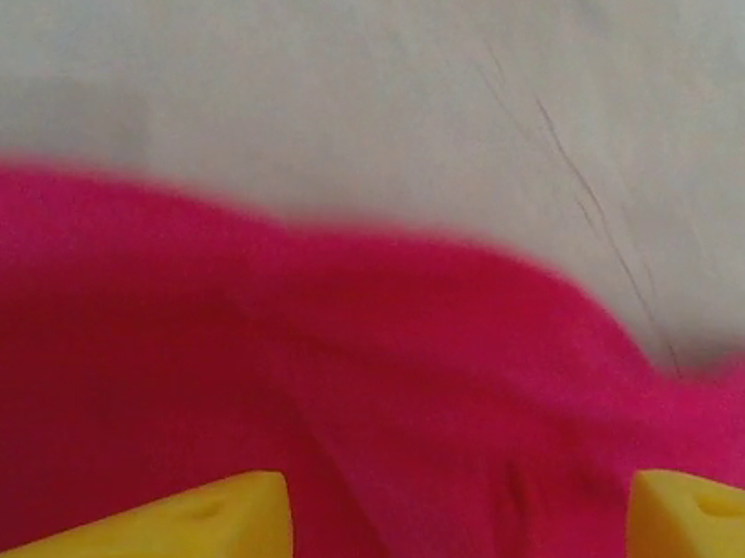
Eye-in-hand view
Question: The red cloth at pixel <99, 348>: left or right of the hand? Reply in plain English.
Answer: It's left for the red cloth at pixel <99, 348>.

Question: wrist camera: gripper needs up or down to point at the red cloth at pixel <99, 348>? Reply in plain English.
Answer: Up from the camera's view.

